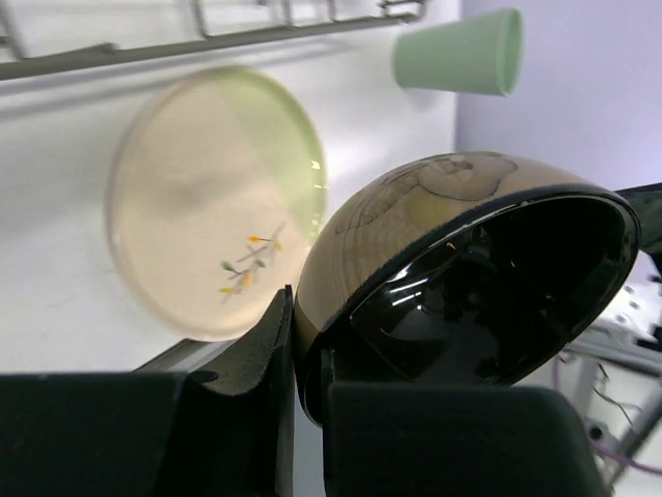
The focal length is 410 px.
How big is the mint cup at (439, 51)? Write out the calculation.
True size ~ 14.5 cm
Edges: (393, 51), (521, 51)
Size in pixels = 521 - 393 = 128 px
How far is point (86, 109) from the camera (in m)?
0.226
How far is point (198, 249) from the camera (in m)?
0.300
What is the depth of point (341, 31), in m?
0.373
